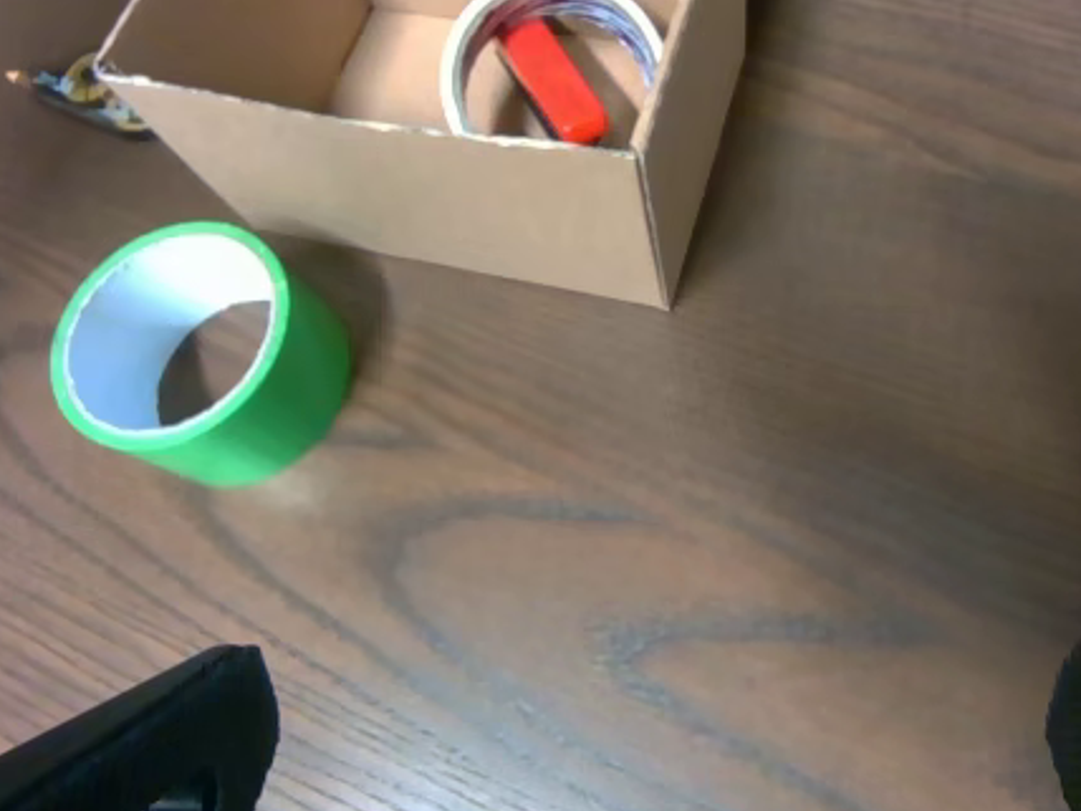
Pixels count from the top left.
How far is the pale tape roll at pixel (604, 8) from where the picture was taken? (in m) 0.332
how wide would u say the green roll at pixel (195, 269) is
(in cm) 9.9
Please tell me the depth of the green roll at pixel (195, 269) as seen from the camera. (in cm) 31.9
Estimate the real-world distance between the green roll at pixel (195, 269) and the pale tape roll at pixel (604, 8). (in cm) 19.3
